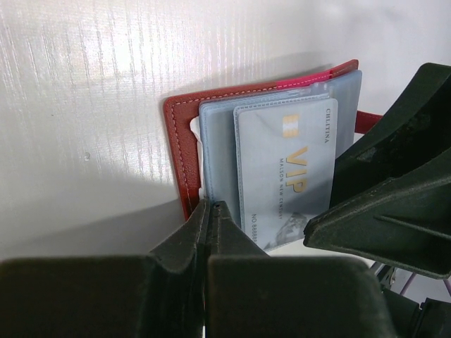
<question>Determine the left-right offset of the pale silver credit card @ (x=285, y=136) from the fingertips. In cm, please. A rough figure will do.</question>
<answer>Close to 4 cm right.</answer>
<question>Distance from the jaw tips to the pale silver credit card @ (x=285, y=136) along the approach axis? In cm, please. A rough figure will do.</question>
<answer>Estimated 2 cm.</answer>
